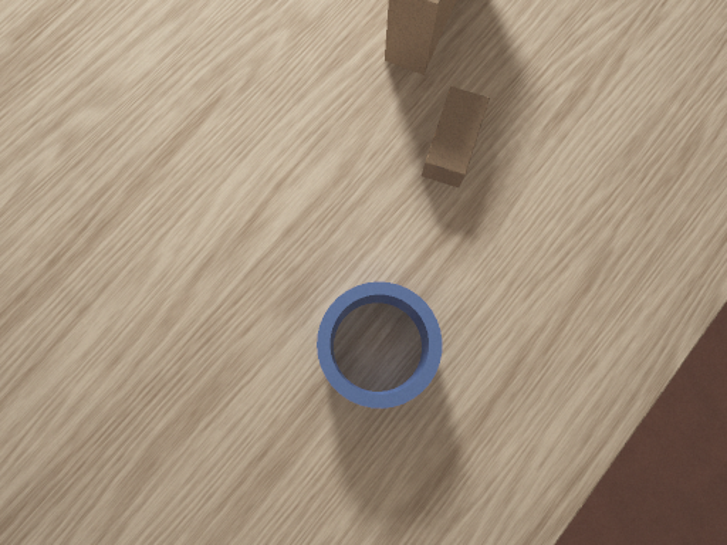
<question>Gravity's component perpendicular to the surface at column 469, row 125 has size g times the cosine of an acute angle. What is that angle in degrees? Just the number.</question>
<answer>0</answer>
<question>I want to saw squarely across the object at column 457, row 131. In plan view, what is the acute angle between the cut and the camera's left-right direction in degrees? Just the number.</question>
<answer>18</answer>
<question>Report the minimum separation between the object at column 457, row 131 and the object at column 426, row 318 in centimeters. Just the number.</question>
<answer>11.2</answer>
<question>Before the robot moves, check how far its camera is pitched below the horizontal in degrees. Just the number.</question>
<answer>79</answer>
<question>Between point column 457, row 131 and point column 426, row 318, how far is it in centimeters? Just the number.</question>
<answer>17.0</answer>
